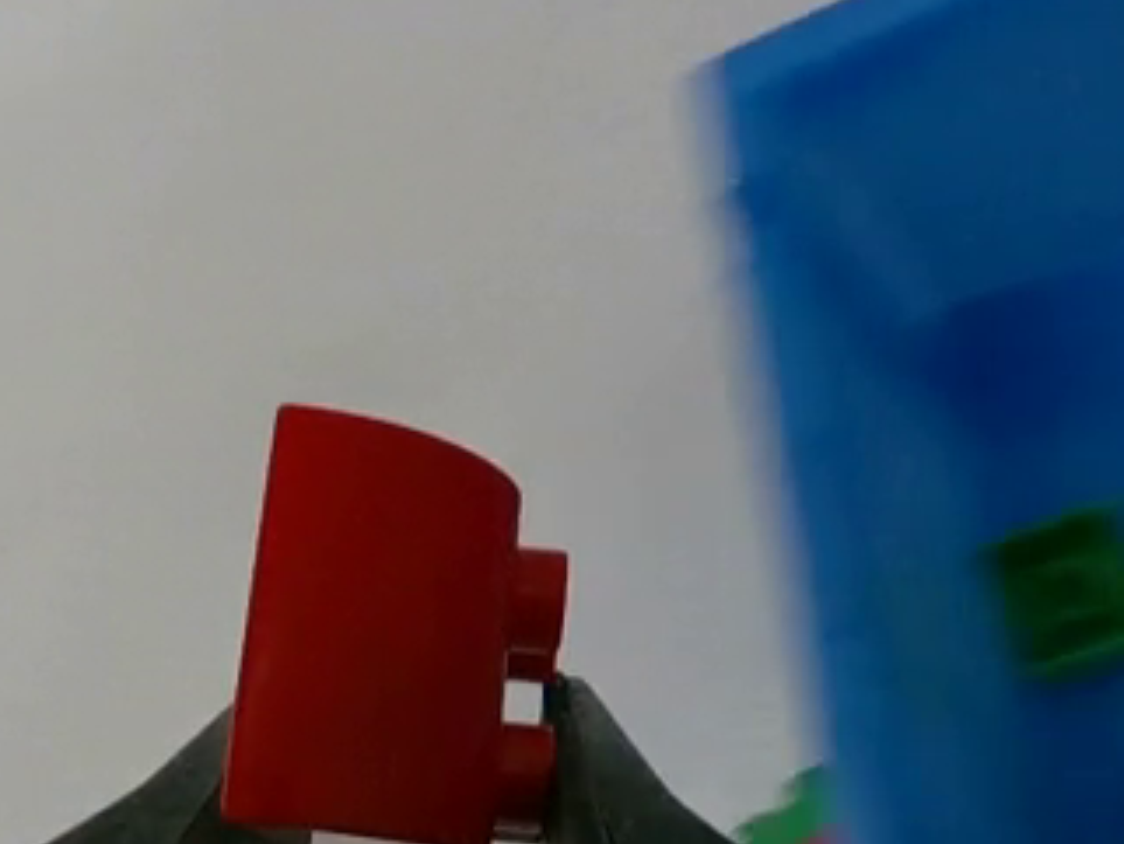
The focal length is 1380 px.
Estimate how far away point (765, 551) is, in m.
0.364
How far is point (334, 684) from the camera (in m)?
0.107
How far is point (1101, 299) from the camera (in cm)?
33.0
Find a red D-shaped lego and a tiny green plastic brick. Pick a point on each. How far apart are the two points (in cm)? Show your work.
Red D-shaped lego: at (400, 604), depth ≈ 11.0 cm
Tiny green plastic brick: at (1080, 597), depth ≈ 30.0 cm
Offset across the image ≈ 13.9 cm
Depth offset = 30.0 - 11.0 = 19.0 cm
Straight-line distance = √(offset across the image² + depth offset²) = √(13.9² + 19.0²) = 23.5 cm
